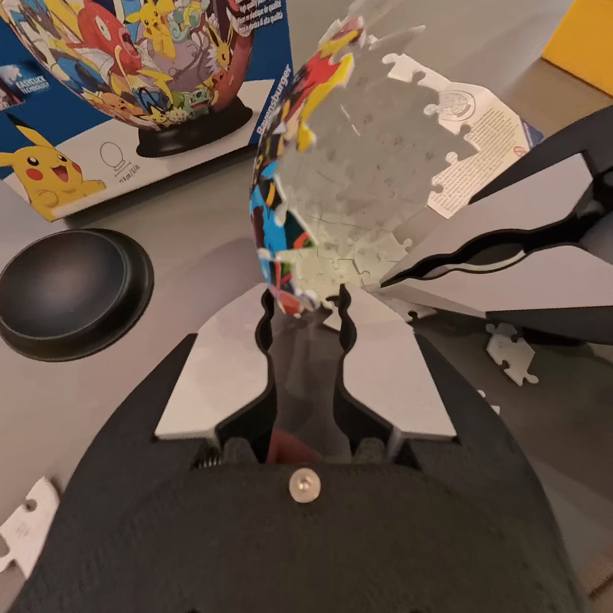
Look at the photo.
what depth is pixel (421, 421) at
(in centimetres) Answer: ~6.4 cm
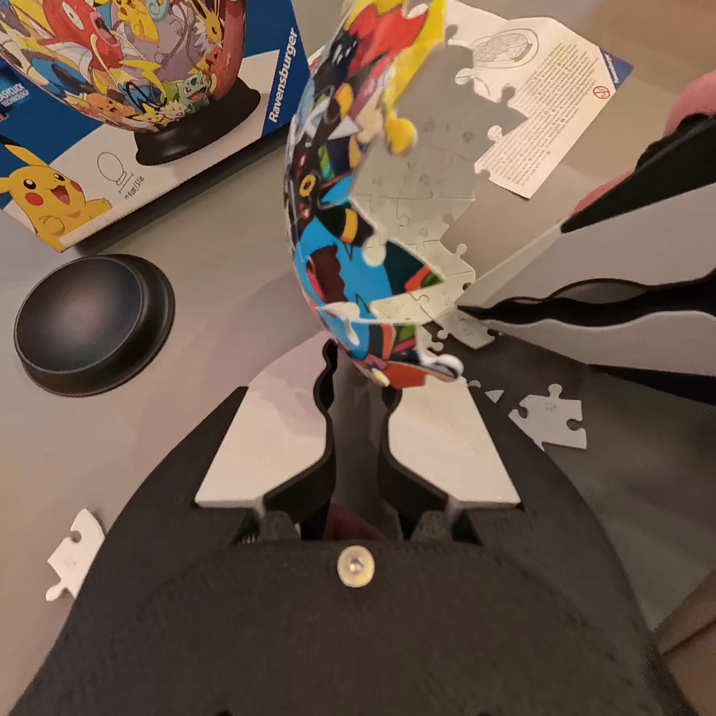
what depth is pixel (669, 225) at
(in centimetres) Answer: ~8.3 cm
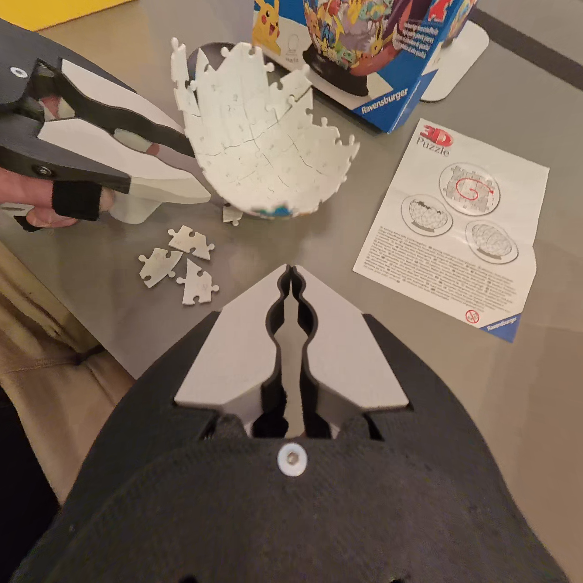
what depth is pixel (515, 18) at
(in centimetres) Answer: ~34.3 cm
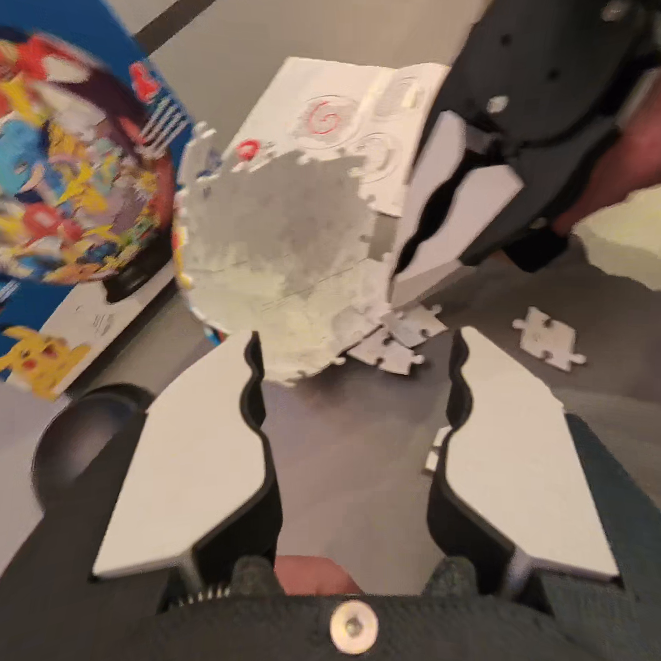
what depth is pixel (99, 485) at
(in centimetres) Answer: ~7.3 cm
